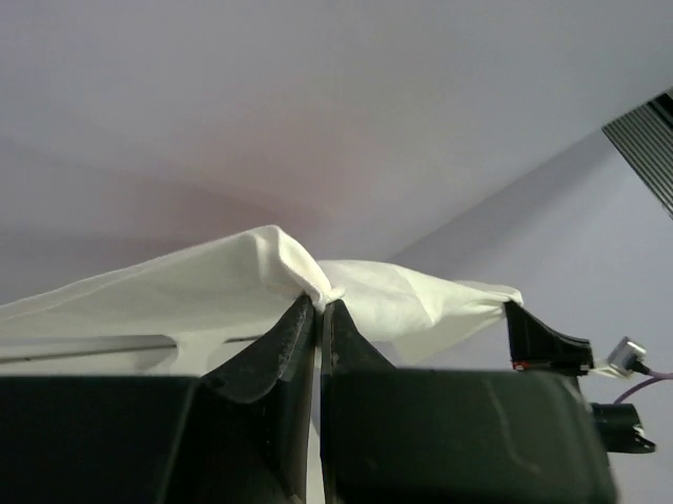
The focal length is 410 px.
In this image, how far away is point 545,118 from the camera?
68.2 cm

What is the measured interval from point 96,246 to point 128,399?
1.594ft

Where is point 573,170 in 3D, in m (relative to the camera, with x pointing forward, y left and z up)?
(0.876, -0.521, 0.190)

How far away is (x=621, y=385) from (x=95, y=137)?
883 millimetres

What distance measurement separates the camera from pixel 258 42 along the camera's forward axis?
0.323m

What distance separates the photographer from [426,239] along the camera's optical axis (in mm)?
992

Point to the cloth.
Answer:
(210,289)

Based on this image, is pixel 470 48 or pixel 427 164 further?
pixel 427 164

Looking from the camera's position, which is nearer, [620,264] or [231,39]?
[231,39]

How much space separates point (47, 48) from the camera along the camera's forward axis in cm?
26.1

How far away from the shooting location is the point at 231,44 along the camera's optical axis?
0.316 m

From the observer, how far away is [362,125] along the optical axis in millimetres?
470

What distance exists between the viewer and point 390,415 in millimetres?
32

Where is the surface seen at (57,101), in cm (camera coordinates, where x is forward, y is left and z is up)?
(29.5, 19.9, 11.5)

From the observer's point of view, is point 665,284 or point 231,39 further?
point 665,284

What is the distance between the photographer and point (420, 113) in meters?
0.506

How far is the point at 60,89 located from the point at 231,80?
0.415 feet

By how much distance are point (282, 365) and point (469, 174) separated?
741 millimetres
